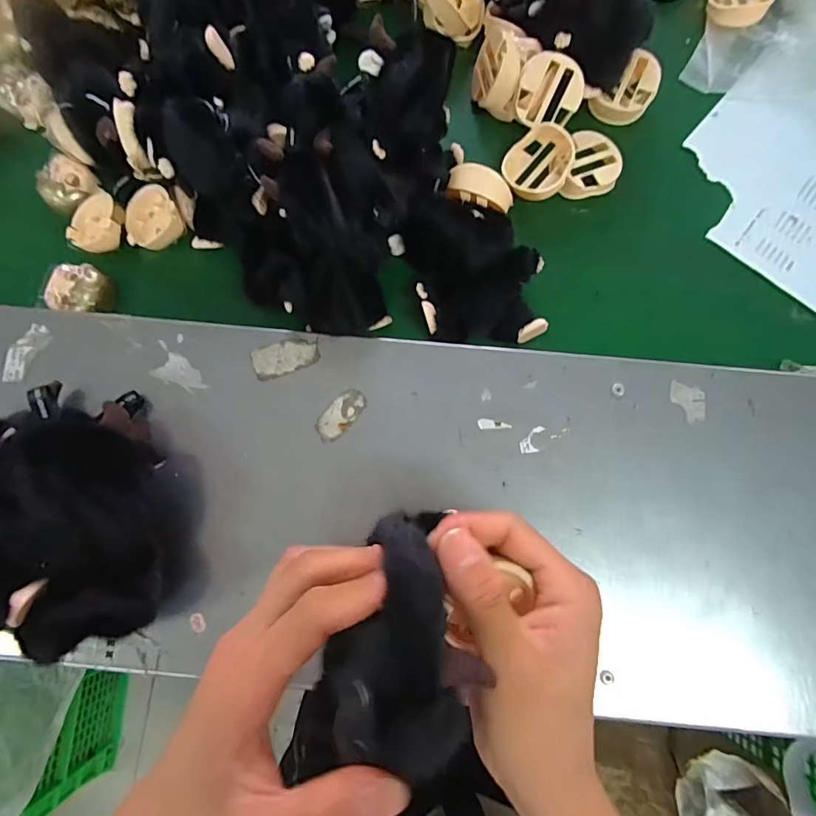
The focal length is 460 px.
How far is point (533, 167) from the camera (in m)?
0.388
